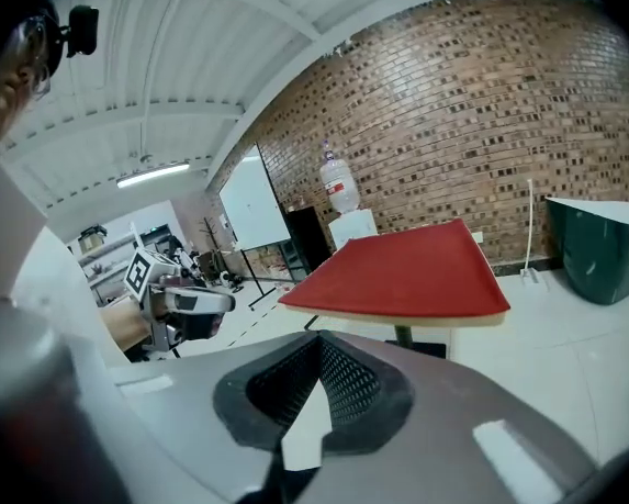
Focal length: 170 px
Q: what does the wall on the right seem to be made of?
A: it looks like it's made of brick.
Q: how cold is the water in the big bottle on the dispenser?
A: i can't tell the water's temperature from a photo.
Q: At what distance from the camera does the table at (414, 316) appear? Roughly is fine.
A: 29 centimeters
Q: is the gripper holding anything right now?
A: nothing that i can see
